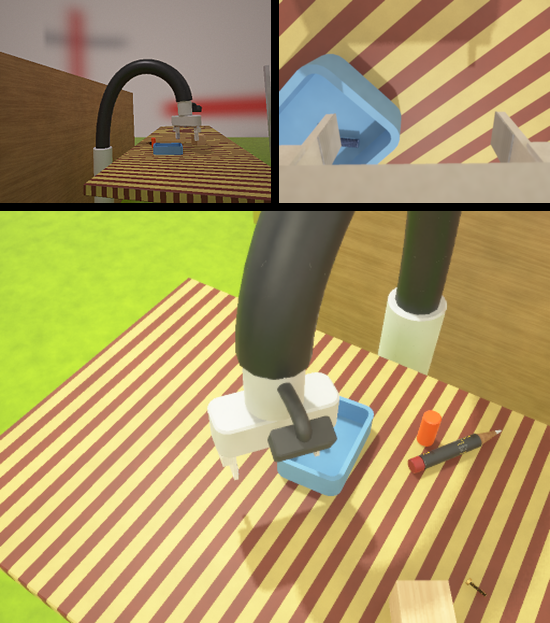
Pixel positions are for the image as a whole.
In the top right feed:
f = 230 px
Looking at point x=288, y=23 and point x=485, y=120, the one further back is point x=485, y=120.
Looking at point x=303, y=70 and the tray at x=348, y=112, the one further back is the tray at x=348, y=112.
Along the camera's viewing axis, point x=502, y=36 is seventeen centimetres out.
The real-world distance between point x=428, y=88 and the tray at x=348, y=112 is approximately seven centimetres.
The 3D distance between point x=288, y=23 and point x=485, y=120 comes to seventeen centimetres.
